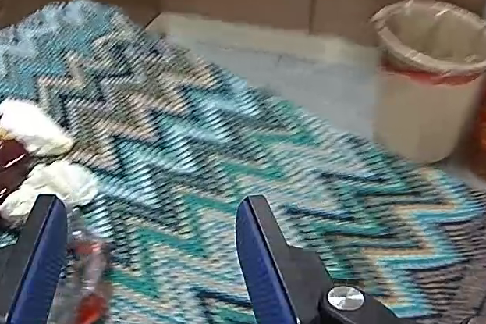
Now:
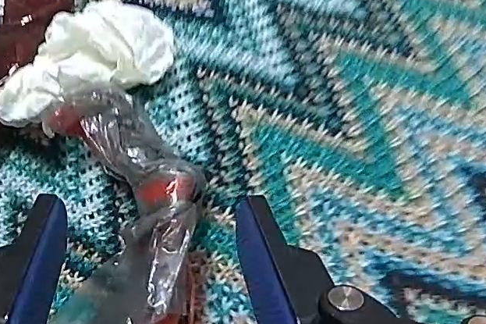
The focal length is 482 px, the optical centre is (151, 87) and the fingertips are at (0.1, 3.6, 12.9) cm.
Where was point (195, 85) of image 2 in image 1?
[107, 208]
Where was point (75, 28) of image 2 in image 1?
[45, 173]
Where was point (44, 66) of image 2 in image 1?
[28, 191]
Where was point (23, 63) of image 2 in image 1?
[15, 188]
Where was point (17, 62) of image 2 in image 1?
[8, 187]
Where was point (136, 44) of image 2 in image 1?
[77, 184]
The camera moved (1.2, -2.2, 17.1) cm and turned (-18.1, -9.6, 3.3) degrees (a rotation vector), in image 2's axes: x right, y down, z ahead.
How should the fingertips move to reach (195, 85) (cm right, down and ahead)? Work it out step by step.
Match in image 1: (107, 208)
Lens distortion: too large to triangulate
Estimated depth ≈ 17.8 cm
Right of the camera = (x − centre x) × depth ÷ focal length = (195 − 151) × 17.8 ÷ 482 = 1.6 cm
Down from the camera = (y − centre y) × depth ÷ focal length = (85 − 87) × 17.8 ÷ 482 = -0.1 cm
From the fingertips = (right, down, depth) − fingertips = (1.6, -0.1, 17.8) − (0.1, 3.6, 12.9) = (1.5, -3.7, 4.9) cm
Between the fingers? no
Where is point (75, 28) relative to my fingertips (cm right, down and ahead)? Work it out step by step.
Match in image 1: (45, 173)
Lens distortion: too large to triangulate
Estimated depth ≈ 18.1 cm
Right of the camera = (x − centre x) × depth ÷ focal length = (75 − 151) × 18.1 ÷ 482 = -2.9 cm
Down from the camera = (y − centre y) × depth ÷ focal length = (28 − 87) × 18.1 ÷ 482 = -2.2 cm
From the fingertips = (right, down, depth) − fingertips = (-2.9, -2.2, 18.1) − (0.1, 3.6, 12.9) = (-3.0, -5.8, 5.2) cm
Between the fingers? no
